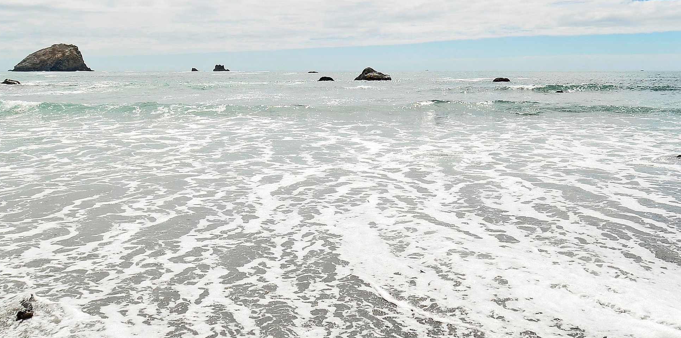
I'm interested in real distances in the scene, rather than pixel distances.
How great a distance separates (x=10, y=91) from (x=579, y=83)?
5207 cm

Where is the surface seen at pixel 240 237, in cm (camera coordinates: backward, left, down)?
(-633, 108, 78)

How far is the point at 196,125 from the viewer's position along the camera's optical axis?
1987 centimetres

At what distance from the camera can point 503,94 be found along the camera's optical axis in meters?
41.3

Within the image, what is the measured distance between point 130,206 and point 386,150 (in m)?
6.83

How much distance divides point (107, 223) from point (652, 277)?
19.7 ft

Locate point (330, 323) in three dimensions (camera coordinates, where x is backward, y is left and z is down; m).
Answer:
(-4.09, 0.06, 1.15)

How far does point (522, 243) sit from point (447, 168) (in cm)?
503

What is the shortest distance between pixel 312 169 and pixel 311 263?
5480mm

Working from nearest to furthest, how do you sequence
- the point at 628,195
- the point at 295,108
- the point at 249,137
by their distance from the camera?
the point at 628,195
the point at 249,137
the point at 295,108

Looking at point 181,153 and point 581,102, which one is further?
point 581,102

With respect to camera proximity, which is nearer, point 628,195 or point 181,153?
point 628,195

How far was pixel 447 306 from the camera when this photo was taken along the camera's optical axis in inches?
168

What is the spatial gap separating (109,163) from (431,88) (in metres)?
41.2

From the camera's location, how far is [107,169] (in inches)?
429

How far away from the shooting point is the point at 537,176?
31.8 feet

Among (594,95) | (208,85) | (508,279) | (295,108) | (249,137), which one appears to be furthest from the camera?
(208,85)

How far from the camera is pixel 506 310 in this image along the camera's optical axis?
13.6ft

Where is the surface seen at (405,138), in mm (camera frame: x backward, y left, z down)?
(-15930, -1930, -853)

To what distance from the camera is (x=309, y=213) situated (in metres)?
7.34

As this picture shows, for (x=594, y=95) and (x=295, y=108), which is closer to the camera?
(x=295, y=108)

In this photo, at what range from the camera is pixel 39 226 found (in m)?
6.84

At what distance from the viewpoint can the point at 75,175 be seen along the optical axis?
10.2 meters
